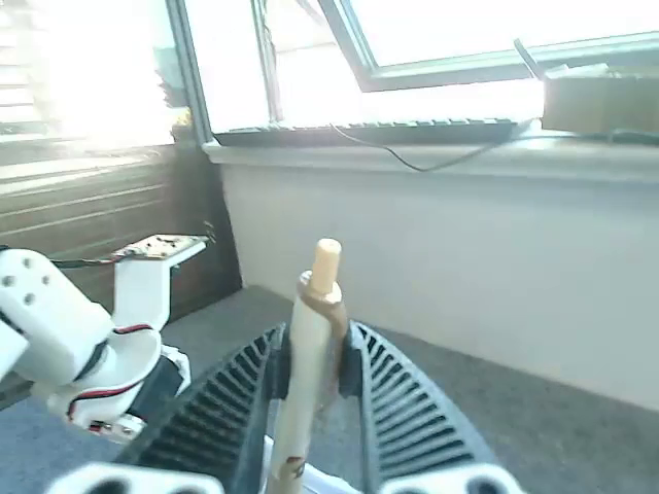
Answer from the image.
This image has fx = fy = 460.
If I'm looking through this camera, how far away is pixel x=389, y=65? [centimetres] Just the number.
87.8

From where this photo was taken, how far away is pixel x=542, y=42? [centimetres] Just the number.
70.5

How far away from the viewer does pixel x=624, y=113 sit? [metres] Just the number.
0.398

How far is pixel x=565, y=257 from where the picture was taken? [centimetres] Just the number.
47.5

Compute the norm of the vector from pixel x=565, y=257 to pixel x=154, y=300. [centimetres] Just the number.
39.9

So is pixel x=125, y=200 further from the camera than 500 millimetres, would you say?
yes

